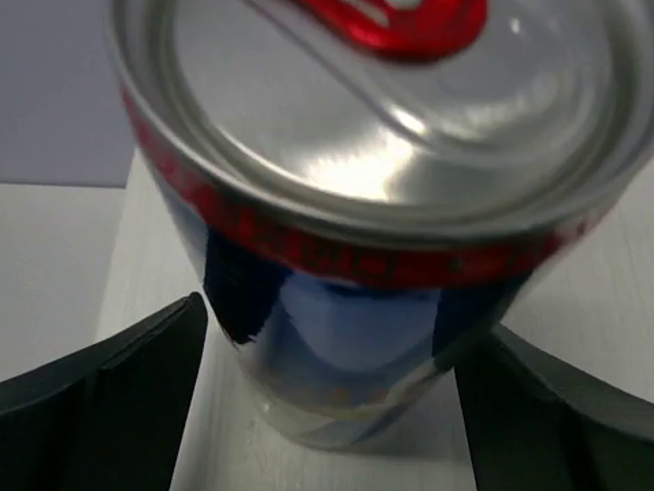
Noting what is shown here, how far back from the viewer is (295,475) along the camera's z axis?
0.499 feet

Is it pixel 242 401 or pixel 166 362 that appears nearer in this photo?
pixel 166 362

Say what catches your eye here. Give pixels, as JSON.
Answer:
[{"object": "blue-and-silver can", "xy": [378, 124]}]

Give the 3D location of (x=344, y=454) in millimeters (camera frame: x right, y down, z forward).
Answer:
(5, 61, 155)

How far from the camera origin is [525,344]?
108mm

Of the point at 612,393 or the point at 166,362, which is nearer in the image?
the point at 612,393

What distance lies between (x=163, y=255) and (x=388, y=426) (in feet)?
0.301

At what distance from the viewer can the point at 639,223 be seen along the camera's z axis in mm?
193

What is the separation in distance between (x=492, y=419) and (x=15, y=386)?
0.290 feet

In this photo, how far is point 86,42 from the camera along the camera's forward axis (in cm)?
42.0

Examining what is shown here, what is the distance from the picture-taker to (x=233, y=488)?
15.0 centimetres

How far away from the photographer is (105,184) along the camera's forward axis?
23.42 inches

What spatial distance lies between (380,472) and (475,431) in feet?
0.140

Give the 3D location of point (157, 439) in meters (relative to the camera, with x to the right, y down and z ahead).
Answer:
(-0.037, 0.042, 0.116)

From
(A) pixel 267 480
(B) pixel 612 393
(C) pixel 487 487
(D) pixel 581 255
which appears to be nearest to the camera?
(B) pixel 612 393

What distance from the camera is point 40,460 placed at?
0.073m

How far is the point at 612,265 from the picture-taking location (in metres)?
0.185

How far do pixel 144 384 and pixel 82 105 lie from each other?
0.444m
